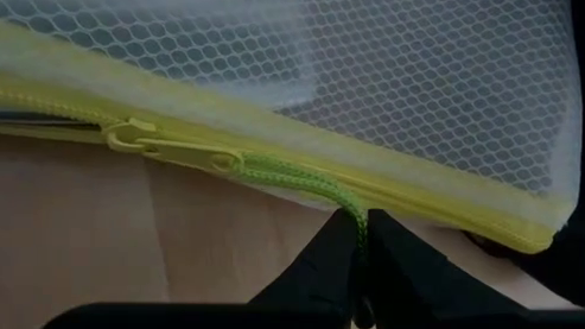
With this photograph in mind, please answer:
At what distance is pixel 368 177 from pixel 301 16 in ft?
0.208

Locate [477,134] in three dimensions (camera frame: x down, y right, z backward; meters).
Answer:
(-0.011, 0.069, -0.138)

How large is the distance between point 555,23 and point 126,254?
0.598ft

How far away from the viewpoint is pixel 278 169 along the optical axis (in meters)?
0.112

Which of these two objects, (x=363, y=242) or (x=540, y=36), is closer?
(x=363, y=242)

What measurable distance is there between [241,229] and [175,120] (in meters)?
0.057

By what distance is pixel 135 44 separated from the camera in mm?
108

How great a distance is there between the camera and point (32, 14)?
97 millimetres

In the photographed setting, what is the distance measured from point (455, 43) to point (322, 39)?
0.175 ft

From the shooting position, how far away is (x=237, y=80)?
0.402 ft

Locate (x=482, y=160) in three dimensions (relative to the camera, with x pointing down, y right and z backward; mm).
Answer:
(-1, 69, -136)

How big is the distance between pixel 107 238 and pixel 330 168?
75mm

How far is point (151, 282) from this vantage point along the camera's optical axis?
131mm

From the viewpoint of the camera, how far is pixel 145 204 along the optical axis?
0.134 m

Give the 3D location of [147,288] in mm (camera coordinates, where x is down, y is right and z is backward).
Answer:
(40, -47, -130)

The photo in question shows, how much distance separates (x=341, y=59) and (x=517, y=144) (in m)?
0.073

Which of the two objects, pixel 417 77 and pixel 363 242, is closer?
pixel 363 242

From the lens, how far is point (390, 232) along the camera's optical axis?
0.283 feet

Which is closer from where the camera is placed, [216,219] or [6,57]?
[6,57]

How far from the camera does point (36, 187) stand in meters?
0.120

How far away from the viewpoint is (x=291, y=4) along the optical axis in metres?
0.137
